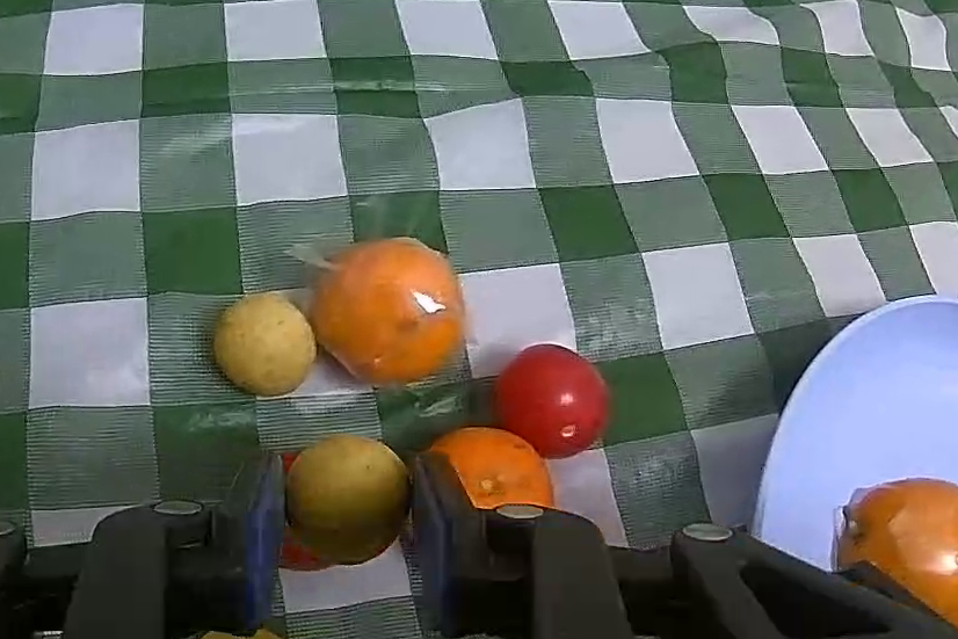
(1) Held up as a printed transparency and seen from its reverse side, which side of the orange fruit at <933, 538> would the small yellow fruit at <262, 333> be on, right or left?
(A) right
(B) left
Solution: (A)
(2) If you pan a magnifier downward starting at the photo's top edge, which of the orange fruit at <933, 538> or the small yellow fruit at <262, 333> does it pass over first?
(A) the small yellow fruit
(B) the orange fruit
Solution: (A)
(3) If the gripper always grabs whichever remaining object is closest to the camera, would it grab the orange fruit at <933, 538> earlier than the small yellow fruit at <262, 333>?
(A) yes
(B) no
Solution: (A)
(4) Reading this image like a line of English text, which would you reach first, the small yellow fruit at <262, 333> or the orange fruit at <933, 538>?
(A) the orange fruit
(B) the small yellow fruit
Solution: (B)
(5) Pulled directly away from the camera, would the small yellow fruit at <262, 333> lead the way ahead of the orange fruit at <933, 538>?
(A) yes
(B) no
Solution: (A)
